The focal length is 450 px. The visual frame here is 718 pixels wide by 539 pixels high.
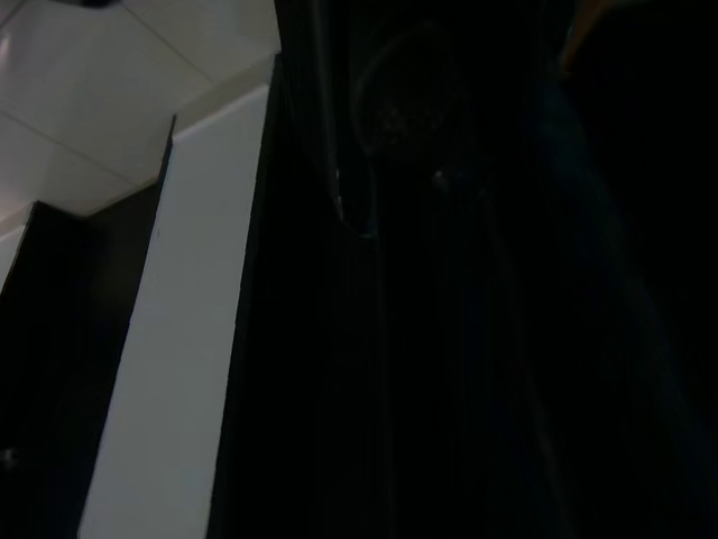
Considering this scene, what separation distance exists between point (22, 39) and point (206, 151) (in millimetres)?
373

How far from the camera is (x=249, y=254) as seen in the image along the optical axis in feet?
2.13

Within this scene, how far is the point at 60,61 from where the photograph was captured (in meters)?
0.82

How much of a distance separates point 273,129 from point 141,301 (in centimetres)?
38.1

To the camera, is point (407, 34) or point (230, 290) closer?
point (407, 34)

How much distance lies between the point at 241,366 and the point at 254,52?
57.3 centimetres

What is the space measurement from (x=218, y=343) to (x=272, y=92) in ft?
1.43

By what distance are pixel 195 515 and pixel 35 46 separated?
85.1 centimetres

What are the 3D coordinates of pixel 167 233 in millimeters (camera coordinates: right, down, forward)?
(-359, -82, 810)

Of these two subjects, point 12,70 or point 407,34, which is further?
point 12,70

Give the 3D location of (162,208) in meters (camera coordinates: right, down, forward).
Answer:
(-0.384, -0.132, 0.842)

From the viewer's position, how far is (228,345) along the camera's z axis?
617 millimetres

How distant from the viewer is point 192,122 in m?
0.88

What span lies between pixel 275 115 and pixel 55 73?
1.541 feet

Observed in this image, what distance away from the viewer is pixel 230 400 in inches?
22.73

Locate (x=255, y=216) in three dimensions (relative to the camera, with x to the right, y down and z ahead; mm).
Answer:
(-164, -93, 672)

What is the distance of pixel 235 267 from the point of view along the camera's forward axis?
2.188ft

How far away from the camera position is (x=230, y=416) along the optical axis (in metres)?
0.57

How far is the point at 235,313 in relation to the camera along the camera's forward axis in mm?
632

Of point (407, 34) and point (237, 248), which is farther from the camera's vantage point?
point (237, 248)

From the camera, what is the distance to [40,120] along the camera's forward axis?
0.93 m
